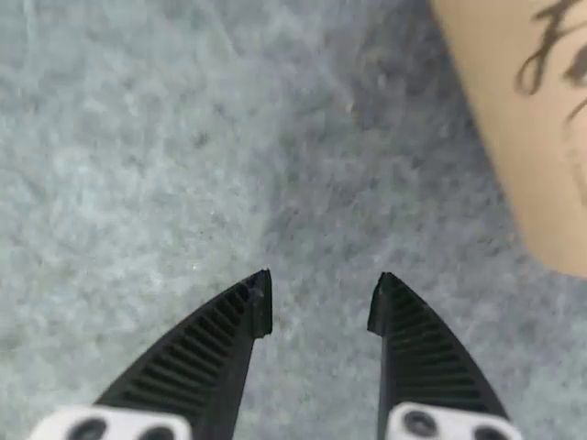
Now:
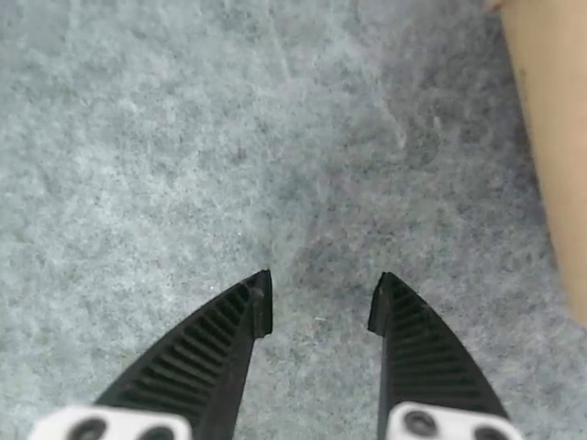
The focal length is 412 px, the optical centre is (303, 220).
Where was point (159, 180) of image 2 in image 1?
[131, 172]
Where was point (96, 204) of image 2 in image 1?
[79, 202]
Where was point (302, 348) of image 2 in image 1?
[286, 315]
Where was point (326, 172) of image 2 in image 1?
[286, 145]
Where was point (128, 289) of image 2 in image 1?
[119, 277]
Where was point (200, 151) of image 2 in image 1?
[165, 141]
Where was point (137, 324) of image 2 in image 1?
[132, 308]
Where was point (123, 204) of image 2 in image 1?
[103, 199]
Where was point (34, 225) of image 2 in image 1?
[27, 228]
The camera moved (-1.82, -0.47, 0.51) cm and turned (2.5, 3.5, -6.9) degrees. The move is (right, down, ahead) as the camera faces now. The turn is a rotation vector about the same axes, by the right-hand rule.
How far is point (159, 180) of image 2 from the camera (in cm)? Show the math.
Same point in image 1: (131, 172)
Lens distortion: small
With the camera's turn undone = (131, 172) rotated by (-2.5, -3.5, 6.9) degrees = (108, 167)
Parallax in x = 108 − 159 = -51 px
Pixels from centre = 108 − 303 = -195 px
Depth = (focal length × move right − pixels from centre × move ahead) / parallax = (412 × (-1.82) − (-195) × 0.51) / (-51) = (-749.84 − (-99.45)) / (-51) = -650.39 / (-51) = 12.8 cm
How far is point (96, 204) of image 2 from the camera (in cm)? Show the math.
Same point in image 1: (79, 202)
Lens distortion: small
With the camera's turn undone = (79, 202) rotated by (-2.5, -3.5, 6.9) degrees = (49, 190)
Parallax in x = 49 − 96 = -47 px
Pixels from centre = 49 − 303 = -254 px
Depth = (focal length × move right − pixels from centre × move ahead) / parallax = (412 × (-1.82) − (-254) × 0.51) / (-47) = (-749.84 − (-129.54)) / (-47) = -620.3 / (-47) = 13.2 cm
